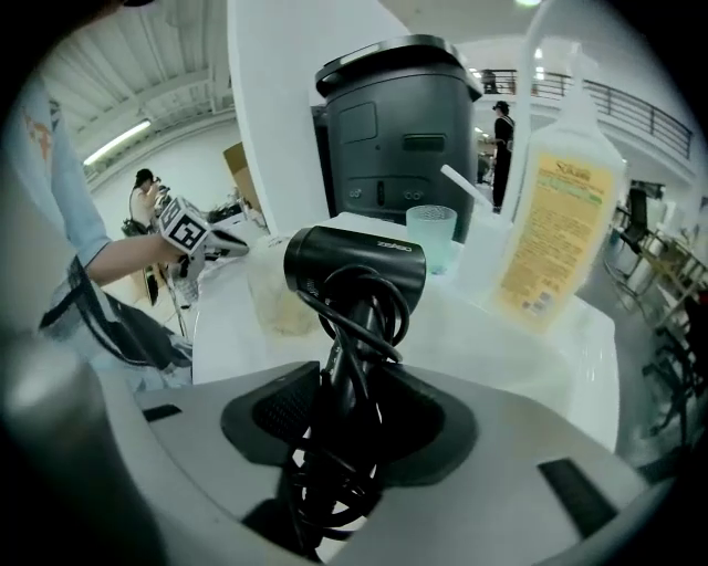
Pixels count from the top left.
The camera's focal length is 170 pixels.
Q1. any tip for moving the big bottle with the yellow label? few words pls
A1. Grip the body, not the pump, and keep it upright.

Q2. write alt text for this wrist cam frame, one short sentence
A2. A gripper holds a black hair dryer with its cord bundled up, above a white surface with a cup and a pump bottle.

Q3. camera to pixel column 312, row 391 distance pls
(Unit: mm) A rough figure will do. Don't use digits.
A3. Ninety-one millimetres

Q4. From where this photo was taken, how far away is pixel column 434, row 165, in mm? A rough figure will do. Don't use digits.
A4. Four hundred five millimetres

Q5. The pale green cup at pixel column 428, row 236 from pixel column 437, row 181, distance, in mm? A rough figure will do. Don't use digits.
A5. Three hundred twenty-nine millimetres

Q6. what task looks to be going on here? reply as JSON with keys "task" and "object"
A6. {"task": "picking up or placing an item at a white counter", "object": "black hair dryer"}

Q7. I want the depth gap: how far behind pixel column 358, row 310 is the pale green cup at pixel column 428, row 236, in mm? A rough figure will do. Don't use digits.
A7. One hundred twenty-six millimetres

